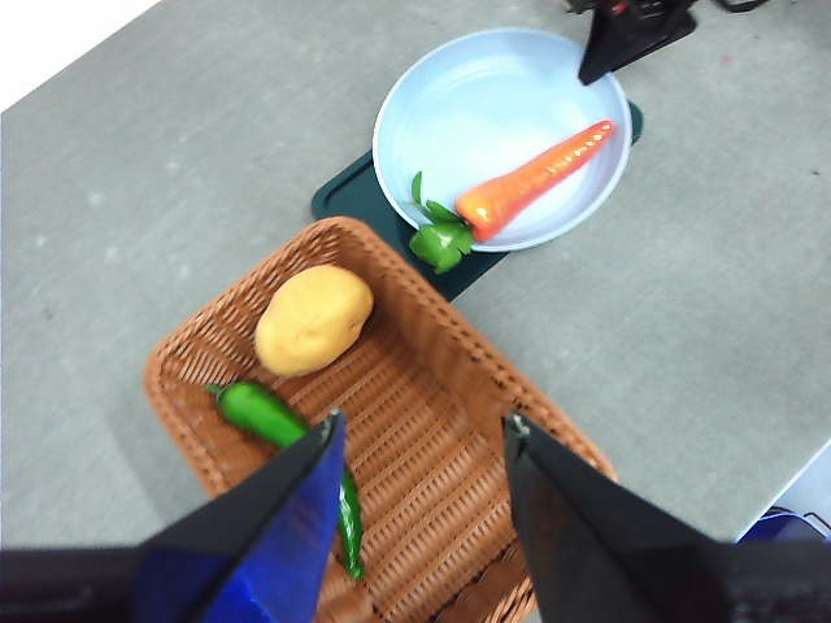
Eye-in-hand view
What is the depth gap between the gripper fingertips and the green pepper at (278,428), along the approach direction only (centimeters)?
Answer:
About 24.6 centimeters
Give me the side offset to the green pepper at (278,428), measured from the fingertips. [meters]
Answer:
Left: 0.101 meters
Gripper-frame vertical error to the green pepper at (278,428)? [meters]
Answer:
Down: 0.145 meters
